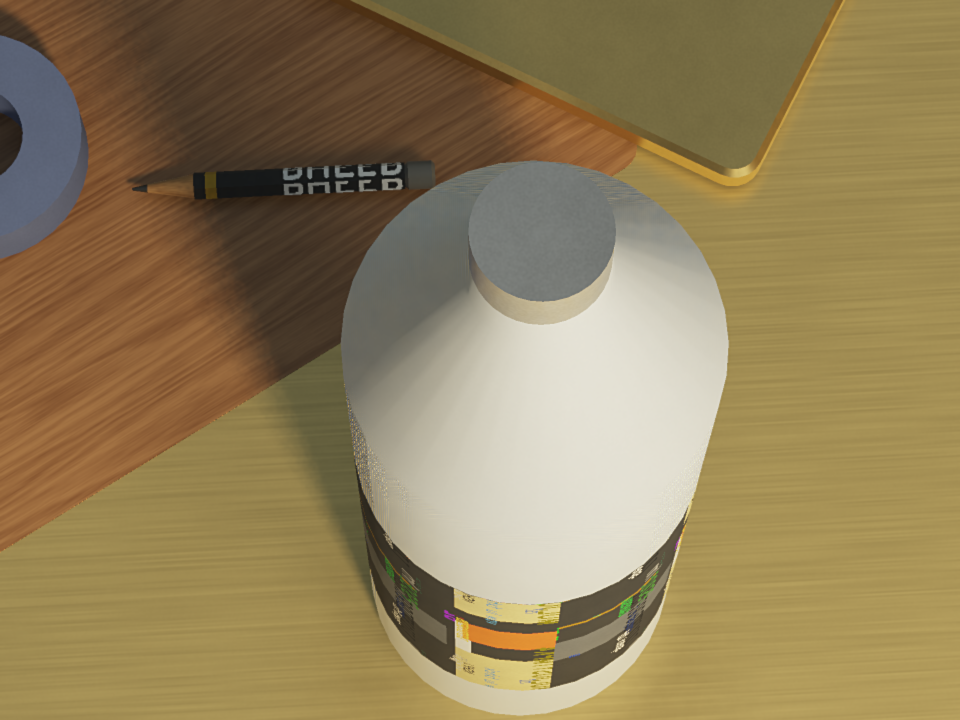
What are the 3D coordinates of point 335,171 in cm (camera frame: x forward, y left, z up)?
(96.8, 4.4, 5.8)

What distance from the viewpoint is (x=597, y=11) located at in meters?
0.979

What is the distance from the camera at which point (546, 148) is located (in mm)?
979

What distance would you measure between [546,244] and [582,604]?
0.559 feet

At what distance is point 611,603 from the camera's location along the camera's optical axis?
805 mm

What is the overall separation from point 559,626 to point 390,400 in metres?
0.130

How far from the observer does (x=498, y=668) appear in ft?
2.828

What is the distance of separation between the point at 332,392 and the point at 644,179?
0.117 metres

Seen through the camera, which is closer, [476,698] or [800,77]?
[476,698]

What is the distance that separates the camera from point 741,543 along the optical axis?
94.4 centimetres

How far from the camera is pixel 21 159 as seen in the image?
3.139 ft

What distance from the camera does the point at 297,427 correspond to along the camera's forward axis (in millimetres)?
954

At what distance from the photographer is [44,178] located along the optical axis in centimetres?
95.5

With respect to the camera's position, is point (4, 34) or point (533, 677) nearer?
point (533, 677)

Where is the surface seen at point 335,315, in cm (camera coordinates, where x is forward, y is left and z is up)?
(96.3, 4.4, 1.4)

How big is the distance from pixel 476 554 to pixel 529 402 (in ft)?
0.234
